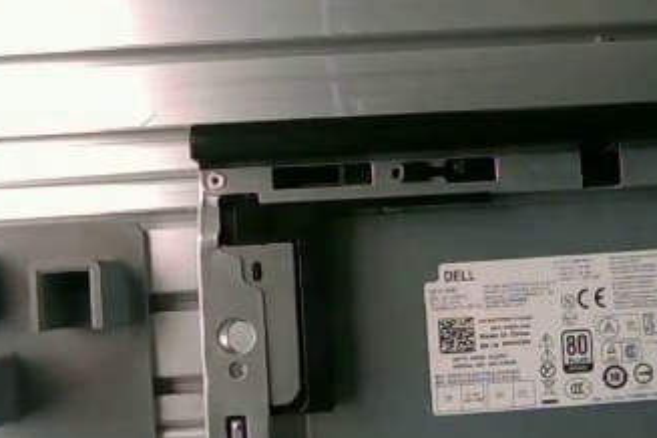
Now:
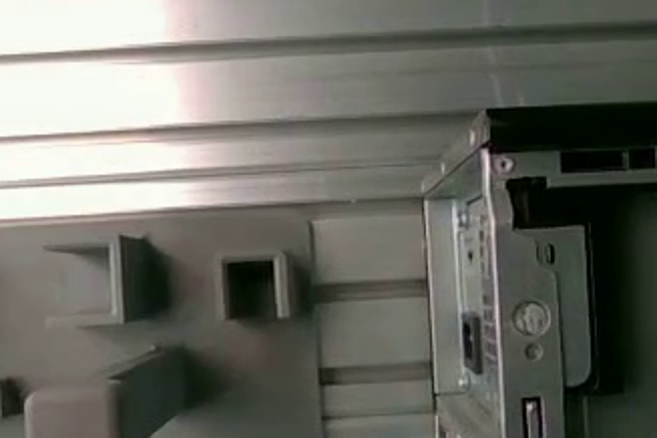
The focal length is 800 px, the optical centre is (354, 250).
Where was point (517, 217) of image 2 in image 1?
[223, 234]
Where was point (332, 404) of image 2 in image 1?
[168, 414]
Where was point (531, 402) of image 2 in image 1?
[236, 421]
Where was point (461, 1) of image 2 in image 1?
[300, 9]
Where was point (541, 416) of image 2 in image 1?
[246, 435]
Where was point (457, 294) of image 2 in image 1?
hidden
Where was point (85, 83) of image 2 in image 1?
out of view
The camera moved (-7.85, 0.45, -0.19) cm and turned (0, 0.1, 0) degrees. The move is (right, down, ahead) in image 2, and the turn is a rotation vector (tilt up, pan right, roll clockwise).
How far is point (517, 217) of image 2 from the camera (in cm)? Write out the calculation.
Same point in image 1: (223, 234)
Lens distortion: small
Corrected for the turn = (223, 234) rotated by (0, -0.1, 0) degrees = (222, 234)
Parallax in x = 222 − 517 = -295 px
Pixels from centre = 222 − 354 = -132 px
Depth = (focal length × move right − pixels from centre × move ahead) ÷ parallax = (800 × (-7.85) − (-132) × (-0.19)) ÷ (-295) = (-6280 − 25.08) ÷ (-295) = -6305.08 ÷ (-295) = 21.4 cm
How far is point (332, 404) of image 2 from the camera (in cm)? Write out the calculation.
Same point in image 1: (168, 414)
Lens distortion: small
Corrected for the turn = (168, 414) rotated by (0, -0.1, 0) degrees = (167, 414)
Parallax in x = 167 − 332 = -165 px
Pixels from centre = 167 − 354 = -187 px
Depth = (focal length × move right − pixels from centre × move ahead) ÷ parallax = (800 × (-7.85) − (-187) × (-0.19)) ÷ (-165) = (-6280 − 35.53) ÷ (-165) = -6315.53 ÷ (-165) = 38.3 cm
